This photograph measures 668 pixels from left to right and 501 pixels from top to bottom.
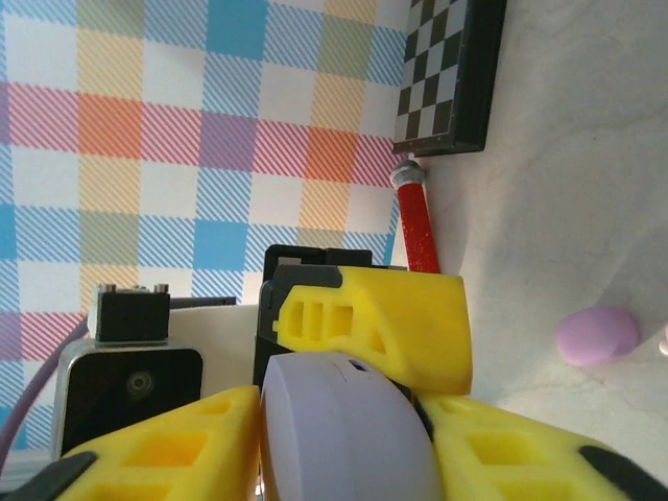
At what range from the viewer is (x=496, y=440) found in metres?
0.070

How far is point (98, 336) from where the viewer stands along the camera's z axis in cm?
13.4

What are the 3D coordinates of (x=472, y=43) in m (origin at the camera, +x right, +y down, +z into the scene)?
(0.165, -0.240, 0.469)

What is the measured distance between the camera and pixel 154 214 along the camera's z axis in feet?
2.183

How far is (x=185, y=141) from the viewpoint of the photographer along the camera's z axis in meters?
0.648

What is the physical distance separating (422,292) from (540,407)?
37.0 centimetres

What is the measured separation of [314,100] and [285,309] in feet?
2.024

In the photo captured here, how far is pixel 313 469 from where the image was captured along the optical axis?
0.060 meters

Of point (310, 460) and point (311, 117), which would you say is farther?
point (311, 117)

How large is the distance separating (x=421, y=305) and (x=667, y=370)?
29.6 cm

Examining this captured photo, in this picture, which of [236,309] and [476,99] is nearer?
[236,309]

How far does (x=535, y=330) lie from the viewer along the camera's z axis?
39.8 centimetres

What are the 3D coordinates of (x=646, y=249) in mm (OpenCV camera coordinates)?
(235, -1, 301)

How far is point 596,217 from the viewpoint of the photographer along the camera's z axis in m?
0.342

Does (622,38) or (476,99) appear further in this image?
(476,99)

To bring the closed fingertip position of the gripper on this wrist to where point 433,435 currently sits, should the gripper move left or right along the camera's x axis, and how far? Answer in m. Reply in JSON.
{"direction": "right", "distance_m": 0.016}

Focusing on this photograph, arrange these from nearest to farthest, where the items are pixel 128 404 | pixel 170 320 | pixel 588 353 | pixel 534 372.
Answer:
pixel 128 404
pixel 170 320
pixel 588 353
pixel 534 372

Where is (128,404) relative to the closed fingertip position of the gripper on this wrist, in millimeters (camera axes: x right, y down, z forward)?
(-64, 13, 34)

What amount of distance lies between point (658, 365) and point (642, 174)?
0.140 meters

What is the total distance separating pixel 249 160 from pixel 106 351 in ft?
1.929

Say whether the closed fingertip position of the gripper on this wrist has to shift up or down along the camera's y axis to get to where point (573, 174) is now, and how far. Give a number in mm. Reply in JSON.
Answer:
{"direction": "up", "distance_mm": 105}

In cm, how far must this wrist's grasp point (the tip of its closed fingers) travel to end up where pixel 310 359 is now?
1.7

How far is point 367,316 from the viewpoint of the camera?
9.3cm

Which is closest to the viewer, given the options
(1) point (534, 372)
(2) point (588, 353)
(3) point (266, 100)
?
(2) point (588, 353)

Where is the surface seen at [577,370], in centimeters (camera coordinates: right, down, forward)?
(21.4, 10.2, 35.0)

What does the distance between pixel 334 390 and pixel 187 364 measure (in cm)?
8.2

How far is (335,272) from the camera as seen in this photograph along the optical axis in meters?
0.107
